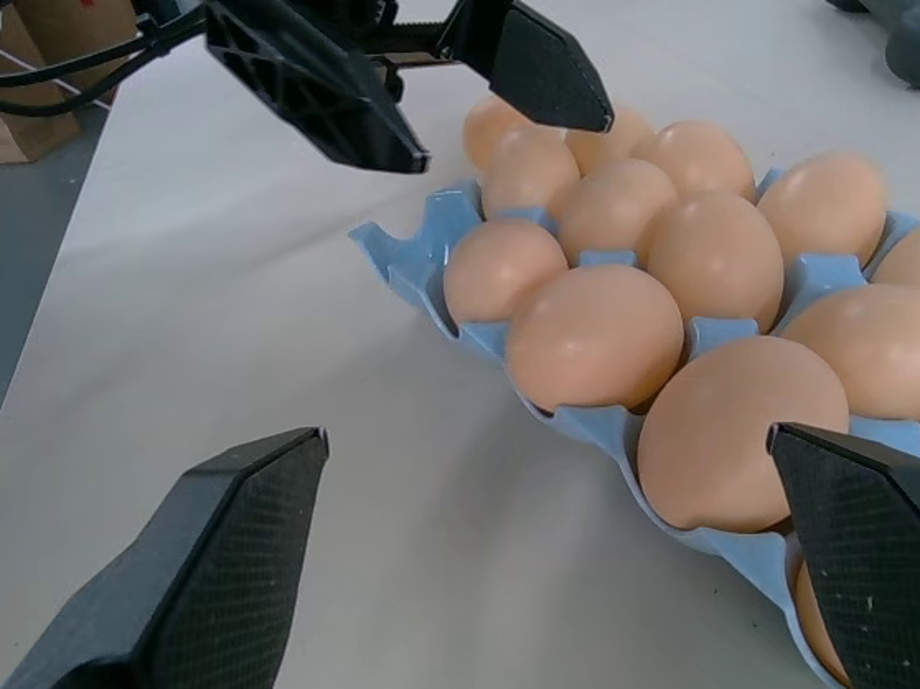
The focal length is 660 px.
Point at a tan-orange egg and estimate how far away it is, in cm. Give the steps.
Pixel: (716, 259)
Edges: (651, 246), (781, 266)
Size in the image = √((781 − 651)² + (266 − 246)²) = 132 px
True size ≈ 3.5 cm
Distance from the camera = focal length × true size ÷ size in the image = 660 × 3.5 ÷ 132 = 17.5 cm
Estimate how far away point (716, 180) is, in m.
0.211
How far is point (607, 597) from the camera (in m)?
0.165
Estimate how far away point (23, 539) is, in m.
0.198
